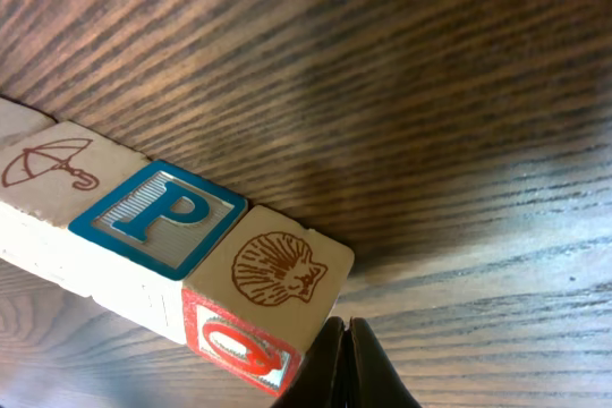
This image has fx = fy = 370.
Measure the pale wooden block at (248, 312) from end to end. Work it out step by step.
Real span ≈ 4.2 cm
Edge pixels: (220, 364), (297, 224)
Apparent span = √((297 − 220)² + (364 − 224)²) = 160 px
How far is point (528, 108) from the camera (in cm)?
6.2
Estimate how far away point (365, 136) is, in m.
0.076
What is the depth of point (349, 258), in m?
0.094
